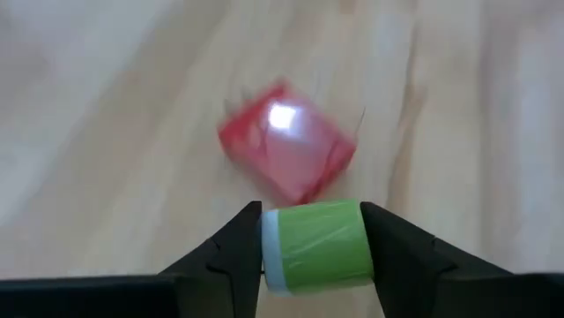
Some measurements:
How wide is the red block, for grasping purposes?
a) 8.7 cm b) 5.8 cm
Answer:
b)
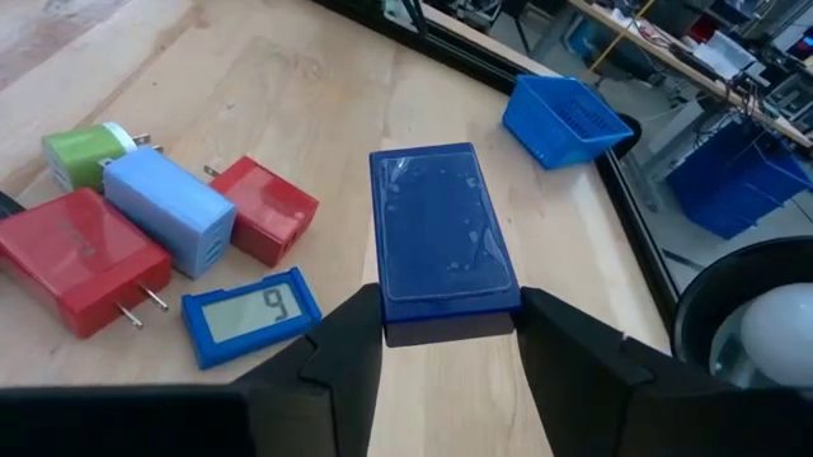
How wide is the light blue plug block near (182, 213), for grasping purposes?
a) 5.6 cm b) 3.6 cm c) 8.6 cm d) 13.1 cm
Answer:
b)
